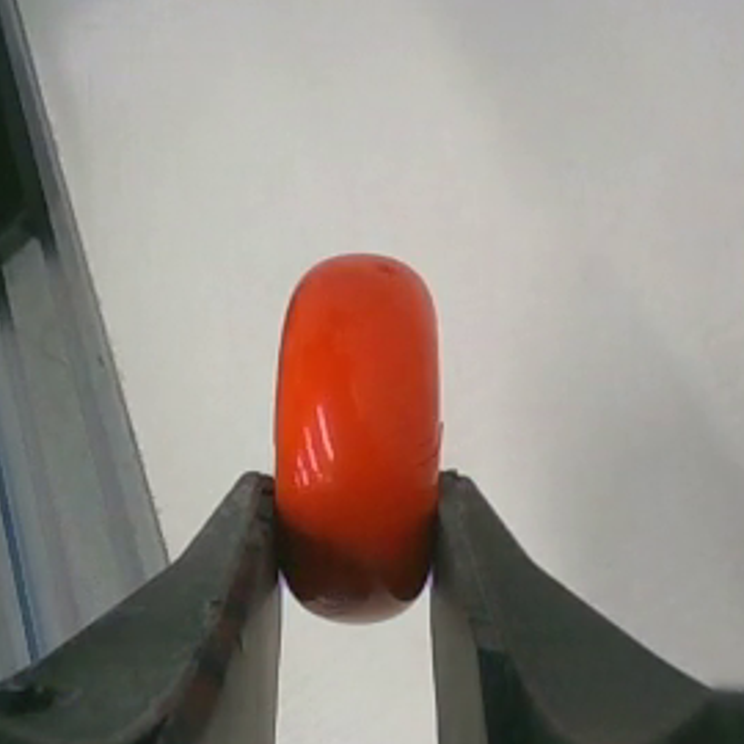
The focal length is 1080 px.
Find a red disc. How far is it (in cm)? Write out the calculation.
Location: (359, 389)
Endpoints: (358, 254), (358, 621)
Size in pixels = 621 − 254 = 367 px
Real size ≈ 4.7 cm
Depth = focal length × real size ÷ size in pixels = 1080 × 4.7 ÷ 367 = 13.8 cm
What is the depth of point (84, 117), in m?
0.393
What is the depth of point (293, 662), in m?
0.277
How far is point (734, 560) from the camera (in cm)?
21.8
